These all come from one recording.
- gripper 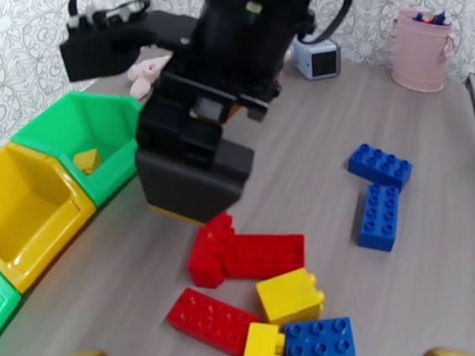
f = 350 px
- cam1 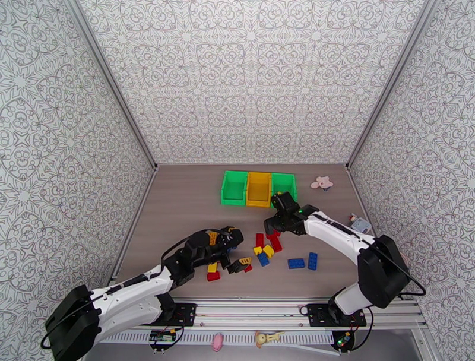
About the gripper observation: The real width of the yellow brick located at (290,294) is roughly 43 millimetres.
